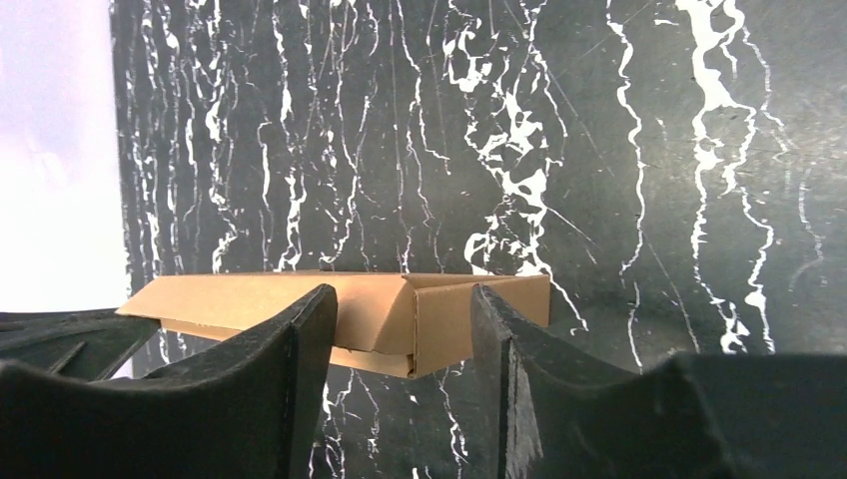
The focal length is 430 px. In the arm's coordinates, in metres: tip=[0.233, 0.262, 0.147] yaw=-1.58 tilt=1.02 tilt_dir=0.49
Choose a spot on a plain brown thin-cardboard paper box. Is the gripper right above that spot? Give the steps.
Plain brown thin-cardboard paper box: at (404, 311)
Where the gripper would land: (402, 294)
Gap right in the image ~ 0.000 m
Gap up in the image ~ -0.005 m
Image right, in the arm's axes = (cos(yaw), sin(yaw)) = (cos(-1.58), sin(-1.58)) = (-0.009, -1.000)
Image up, in the arm's axes = (-sin(yaw), cos(yaw)) = (1.000, -0.009)
Move = gap right * image right + gap up * image up = 0.000 * (-0.009, -1.000) + (-0.005) * (1.000, -0.009) = (-0.005, 0.000) m
Goal = tip + move = (0.233, 0.262) + (-0.005, 0.000) = (0.228, 0.262) m
Length of the move = sqrt((-0.005)**2 + 0.000**2) = 0.005 m
Lined up (within 0.02 m)? 0.005 < 0.02, so yes
